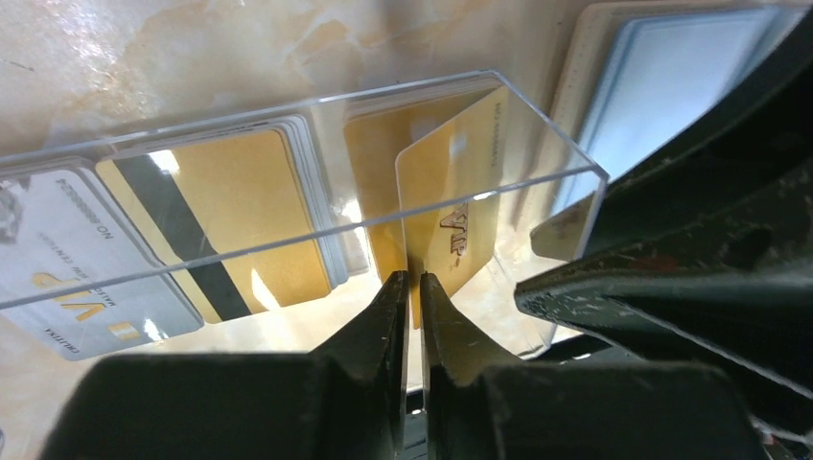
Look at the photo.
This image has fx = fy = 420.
If a waterline drawn on the image rose steadily from its bottom edge, which of the white VIP card located at (72,243) or the gold card located at (450,165) would it reach first? Answer: the white VIP card
If someone at the camera is told to take the leftmost of the two, which do they pick, the white VIP card located at (72,243) or the gold card located at (450,165)? Answer: the white VIP card
If the photo were flipped horizontally, which side would the white VIP card located at (72,243) be on, left or right? Answer: right
Which of the white VIP card located at (72,243) or the gold card located at (450,165) survives longer if the picture is cropped upward from its bottom? Answer: the gold card
